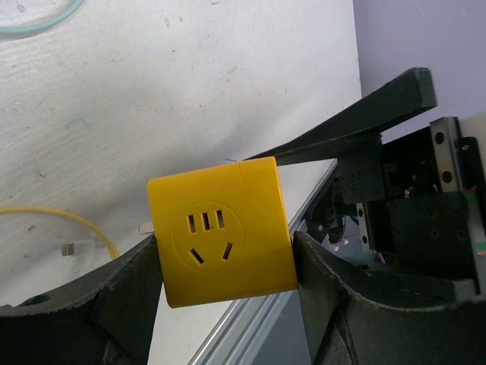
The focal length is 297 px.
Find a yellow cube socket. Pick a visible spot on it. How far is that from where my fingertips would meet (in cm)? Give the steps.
Where the fingertips would meet: pixel (231, 234), depth ≈ 14.8 cm
Yellow cube socket: pixel (223, 239), depth ≈ 12.8 cm
Ahead = object depth − fingertip depth = 12.8 − 14.8 = -2.0 cm
Right of the fingertips ≈ -0.2 cm
Down from the fingertips ≈ -0.1 cm
Total distance = √(ahead² + right² + down²) = √((-2.0)² + (-0.2)² + (-0.1)²) = 2.0 cm
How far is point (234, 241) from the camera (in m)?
0.128
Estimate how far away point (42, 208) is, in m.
0.167
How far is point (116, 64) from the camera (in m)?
0.195
